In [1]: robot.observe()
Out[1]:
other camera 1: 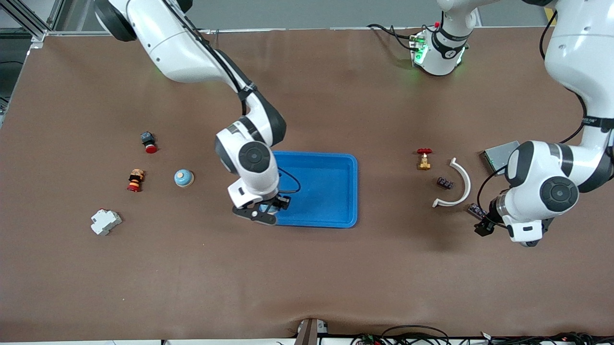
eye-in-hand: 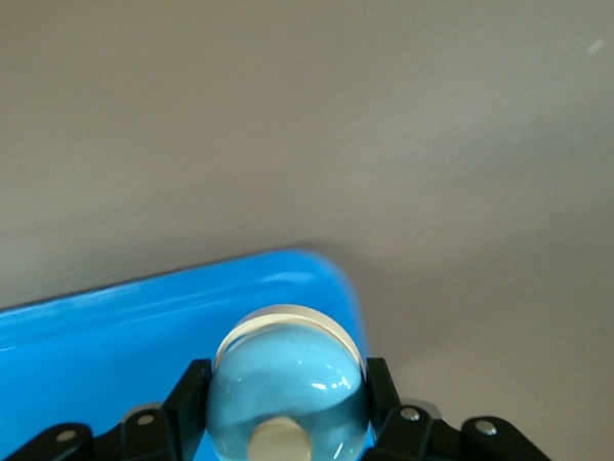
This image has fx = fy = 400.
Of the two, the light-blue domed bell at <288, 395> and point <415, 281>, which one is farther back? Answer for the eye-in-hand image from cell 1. Point <415, 281> is the farther one.
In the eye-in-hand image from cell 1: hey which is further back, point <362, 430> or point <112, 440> I'd go with point <362, 430>.
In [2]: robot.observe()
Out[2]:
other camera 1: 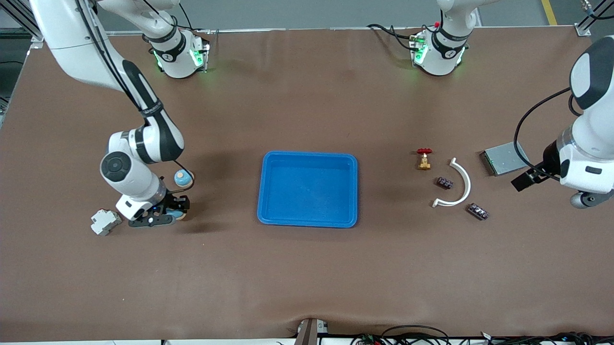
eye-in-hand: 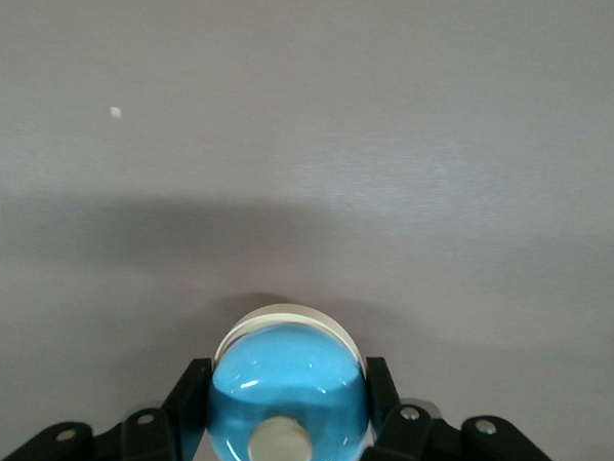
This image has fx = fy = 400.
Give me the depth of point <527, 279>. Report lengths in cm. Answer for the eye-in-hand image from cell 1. Maybe 23.9 cm.
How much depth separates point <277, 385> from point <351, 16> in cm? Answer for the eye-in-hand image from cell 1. Something like 10.3 cm.
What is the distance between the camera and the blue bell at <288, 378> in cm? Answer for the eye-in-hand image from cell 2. That's 12.6 cm.
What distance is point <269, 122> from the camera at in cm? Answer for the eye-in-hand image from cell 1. Roughly 23.1 cm from the viewpoint.
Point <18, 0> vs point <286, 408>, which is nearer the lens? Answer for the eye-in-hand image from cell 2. Point <286, 408> is the nearer one.
